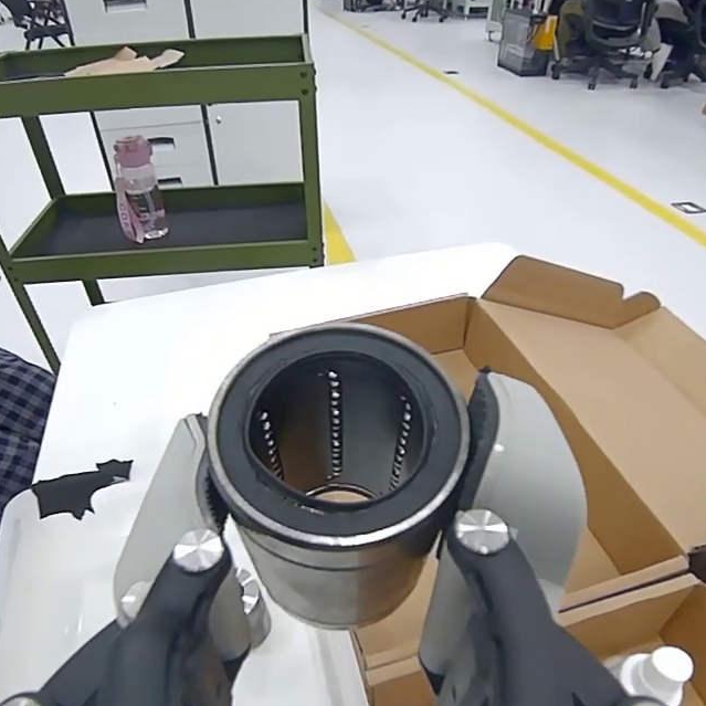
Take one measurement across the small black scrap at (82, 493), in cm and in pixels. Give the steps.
Physical size ≈ 6.2 cm
Edge pixels: (37, 507), (127, 480)
Size in pixels = sqrt((127 - 37)^2 + (507 - 480)^2) = 94 px
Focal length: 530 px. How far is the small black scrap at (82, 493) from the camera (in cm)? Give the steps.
Depth = focal length * physical size / size in pixels = 530 * 6.2 / 94 = 35.0 cm
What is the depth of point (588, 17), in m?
3.424
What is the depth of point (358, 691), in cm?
25.1
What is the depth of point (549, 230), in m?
2.043
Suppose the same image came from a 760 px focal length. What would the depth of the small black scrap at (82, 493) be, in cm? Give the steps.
Depth = focal length * physical size / size in pixels = 760 * 6.2 / 94 = 50.1 cm
